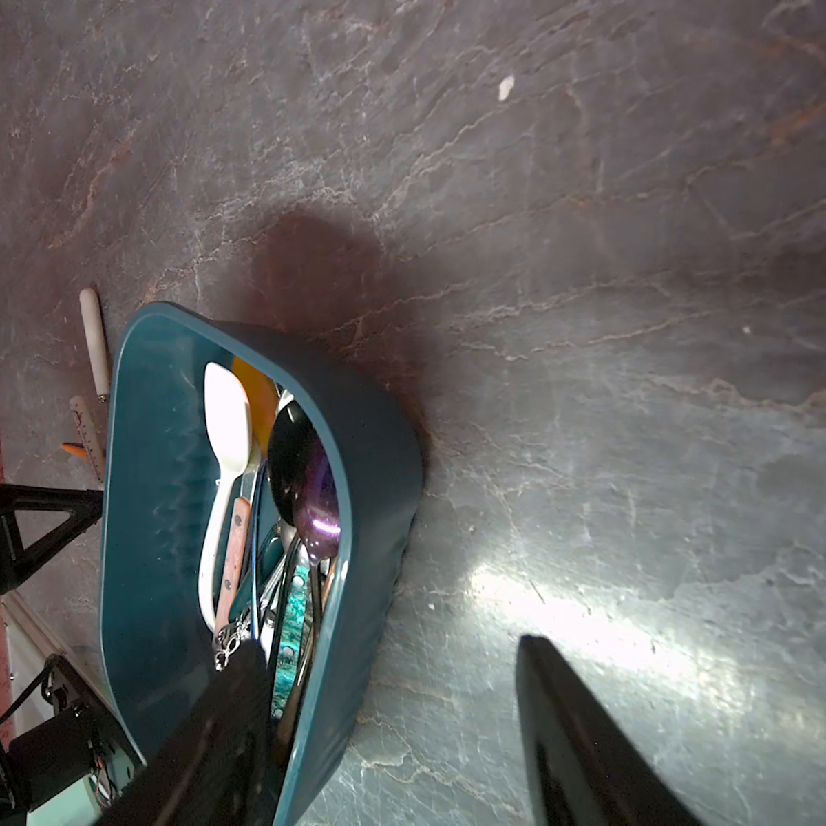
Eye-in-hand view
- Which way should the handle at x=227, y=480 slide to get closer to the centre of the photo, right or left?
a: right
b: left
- a: right
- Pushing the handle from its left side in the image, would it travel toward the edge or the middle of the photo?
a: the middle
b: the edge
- a: the middle
